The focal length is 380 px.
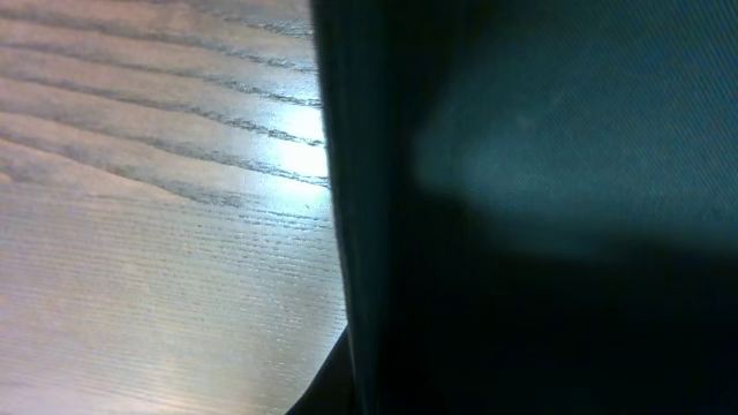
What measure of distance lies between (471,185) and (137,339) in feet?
0.666

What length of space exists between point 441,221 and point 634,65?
71mm

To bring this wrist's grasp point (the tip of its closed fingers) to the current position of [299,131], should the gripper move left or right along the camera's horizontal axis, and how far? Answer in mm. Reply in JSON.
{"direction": "left", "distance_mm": 22}

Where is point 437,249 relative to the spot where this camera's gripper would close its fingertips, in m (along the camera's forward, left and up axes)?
(0.045, -0.026, 0.018)

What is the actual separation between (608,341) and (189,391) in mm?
239

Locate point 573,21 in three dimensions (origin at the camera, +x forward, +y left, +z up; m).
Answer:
(0.093, -0.051, 0.047)

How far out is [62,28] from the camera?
0.366ft

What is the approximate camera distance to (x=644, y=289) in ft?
0.448

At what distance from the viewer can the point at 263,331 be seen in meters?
0.190

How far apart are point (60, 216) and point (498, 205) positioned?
0.590ft

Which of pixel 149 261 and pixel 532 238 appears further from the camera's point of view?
pixel 149 261

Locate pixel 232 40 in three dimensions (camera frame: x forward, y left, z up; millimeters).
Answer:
(108, 40, 48)

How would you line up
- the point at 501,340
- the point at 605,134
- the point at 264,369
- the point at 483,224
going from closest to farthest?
1. the point at 605,134
2. the point at 483,224
3. the point at 501,340
4. the point at 264,369

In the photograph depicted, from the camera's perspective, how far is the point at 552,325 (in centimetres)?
15.1

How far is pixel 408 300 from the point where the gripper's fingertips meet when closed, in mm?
61

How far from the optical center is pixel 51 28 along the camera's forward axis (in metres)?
0.112

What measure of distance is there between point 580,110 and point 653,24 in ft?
0.081

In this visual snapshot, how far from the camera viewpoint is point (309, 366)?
8.00 inches

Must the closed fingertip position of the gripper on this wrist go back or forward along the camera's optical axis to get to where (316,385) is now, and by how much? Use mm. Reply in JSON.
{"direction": "back", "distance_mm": 33}

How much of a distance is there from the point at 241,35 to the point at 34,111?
86 millimetres

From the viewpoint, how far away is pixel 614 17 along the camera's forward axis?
0.092 m

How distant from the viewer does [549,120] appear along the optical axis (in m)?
0.109

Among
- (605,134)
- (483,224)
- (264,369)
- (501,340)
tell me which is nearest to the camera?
(605,134)

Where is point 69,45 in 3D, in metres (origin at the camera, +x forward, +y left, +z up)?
(0.115, 0.093, 0.050)

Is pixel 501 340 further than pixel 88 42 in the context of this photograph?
Yes

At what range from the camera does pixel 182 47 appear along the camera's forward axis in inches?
4.36

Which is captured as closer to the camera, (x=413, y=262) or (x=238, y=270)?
(x=413, y=262)
